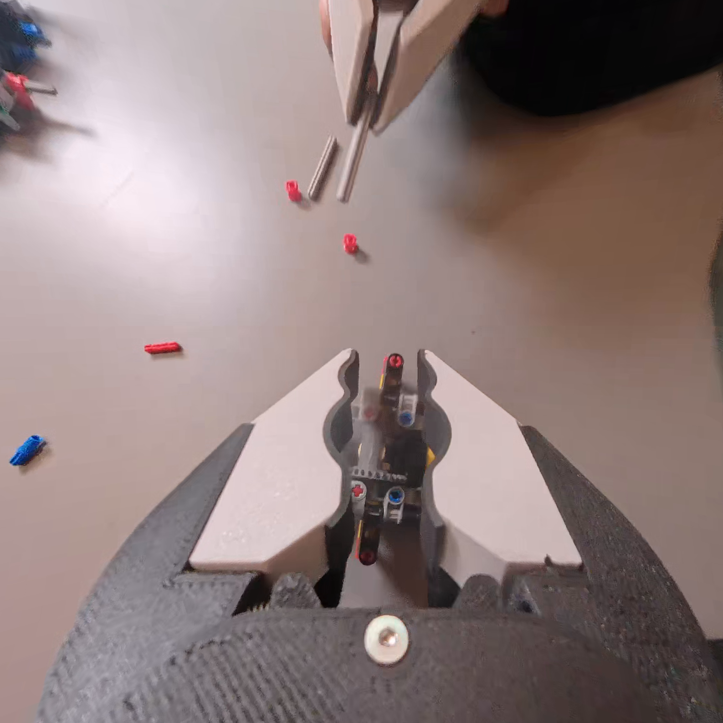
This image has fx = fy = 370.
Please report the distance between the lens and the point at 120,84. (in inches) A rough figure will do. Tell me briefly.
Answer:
9 inches from the camera.
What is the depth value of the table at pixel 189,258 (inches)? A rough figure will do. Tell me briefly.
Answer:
Depth: 8 inches.
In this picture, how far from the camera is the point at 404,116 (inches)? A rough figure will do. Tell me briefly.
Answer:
Roughly 9 inches from the viewpoint.
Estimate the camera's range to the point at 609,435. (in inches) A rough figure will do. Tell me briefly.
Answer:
7 inches from the camera.
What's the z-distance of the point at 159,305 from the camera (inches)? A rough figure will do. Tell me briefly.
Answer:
Roughly 8 inches.
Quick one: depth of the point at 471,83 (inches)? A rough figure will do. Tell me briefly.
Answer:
The point at 471,83 sits about 9 inches away.
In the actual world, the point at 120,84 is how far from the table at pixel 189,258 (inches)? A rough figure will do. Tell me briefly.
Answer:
Looks like 5 inches.
